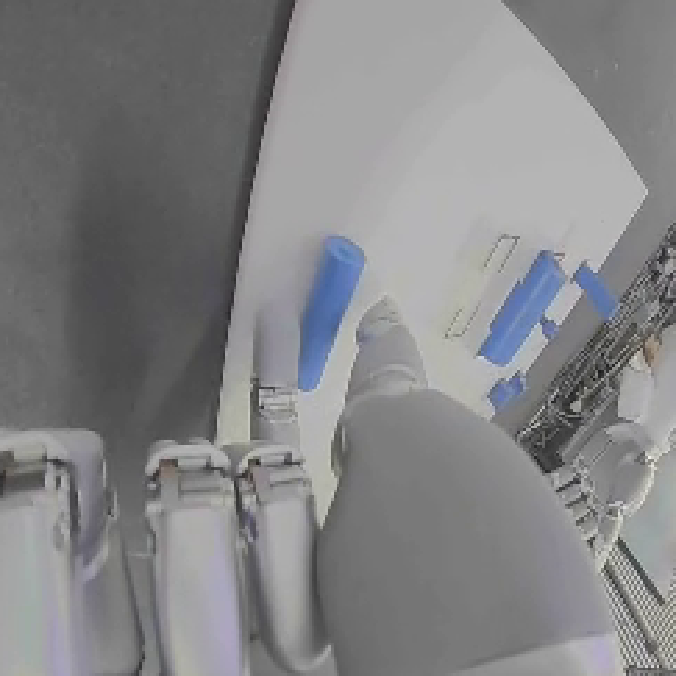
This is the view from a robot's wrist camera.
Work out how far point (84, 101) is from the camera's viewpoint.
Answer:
0.069 m.
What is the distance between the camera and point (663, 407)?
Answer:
0.308 m.
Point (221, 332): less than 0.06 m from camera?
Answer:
Nope.
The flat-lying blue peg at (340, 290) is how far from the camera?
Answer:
0.127 m.
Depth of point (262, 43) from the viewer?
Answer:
0.084 m.
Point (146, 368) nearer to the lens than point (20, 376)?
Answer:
Nope.
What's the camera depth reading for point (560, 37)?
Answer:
0.128 m.
